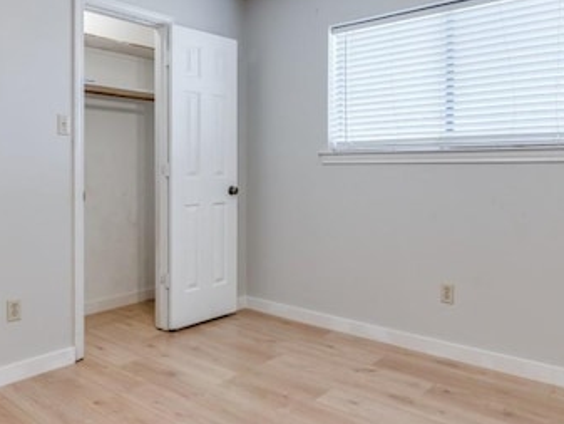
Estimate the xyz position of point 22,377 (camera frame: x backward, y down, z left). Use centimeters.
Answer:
(-251, 85, 134)

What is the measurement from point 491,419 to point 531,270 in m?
0.82

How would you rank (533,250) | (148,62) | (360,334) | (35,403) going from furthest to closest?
(148,62) → (360,334) → (533,250) → (35,403)

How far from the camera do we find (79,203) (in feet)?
8.91

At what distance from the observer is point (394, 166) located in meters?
3.12

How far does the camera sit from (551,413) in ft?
7.88

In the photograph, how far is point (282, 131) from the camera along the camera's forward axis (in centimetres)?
364

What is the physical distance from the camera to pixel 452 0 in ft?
9.28

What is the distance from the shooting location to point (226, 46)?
3.54 meters

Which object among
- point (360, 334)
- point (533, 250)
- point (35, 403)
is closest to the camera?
point (35, 403)

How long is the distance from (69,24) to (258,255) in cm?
214

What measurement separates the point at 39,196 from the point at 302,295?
193cm

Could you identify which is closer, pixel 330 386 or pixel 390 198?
pixel 330 386

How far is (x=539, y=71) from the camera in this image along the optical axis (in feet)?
8.66

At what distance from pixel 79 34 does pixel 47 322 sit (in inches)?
63.2

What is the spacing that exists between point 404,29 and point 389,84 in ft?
1.14

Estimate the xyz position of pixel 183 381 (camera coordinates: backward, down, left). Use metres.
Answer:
(-2.58, 0.86, 0.52)

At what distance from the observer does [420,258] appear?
307 centimetres

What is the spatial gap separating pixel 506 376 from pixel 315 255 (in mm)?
1314

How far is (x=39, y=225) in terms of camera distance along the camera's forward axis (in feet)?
8.33

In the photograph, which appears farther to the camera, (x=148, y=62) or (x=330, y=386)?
(x=148, y=62)

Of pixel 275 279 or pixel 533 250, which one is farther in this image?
pixel 275 279

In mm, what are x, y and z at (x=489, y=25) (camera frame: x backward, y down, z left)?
(-2766, -1040, -1137)
